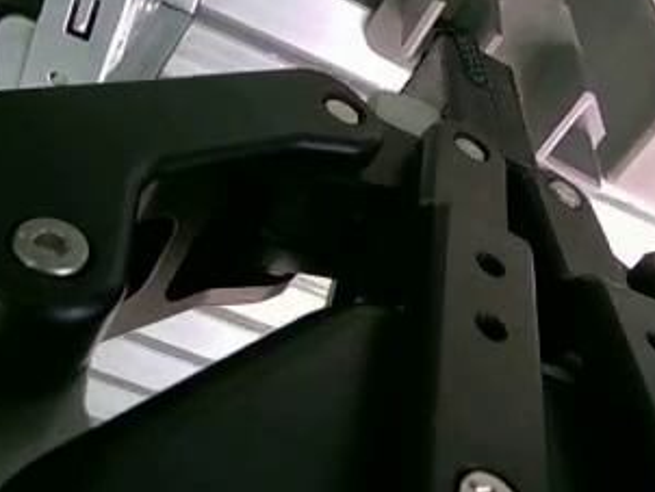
Operator: How far is the spot at pixel <27, 391> from me, looking through this camera (cm)?
Robot: approximately 8.0 centimetres
Operator: Need depth of the spot at pixel <48, 200> from the camera. Answer in cm.
Robot: approximately 8.3 centimetres
Operator: I need to know: is the spot at pixel <42, 148> over 4 centimetres from the camera? Answer yes or no.
Robot: yes
Operator: The spot at pixel <5, 72> and the spot at pixel <116, 176>: which is further from the camera?
Robot: the spot at pixel <5, 72>
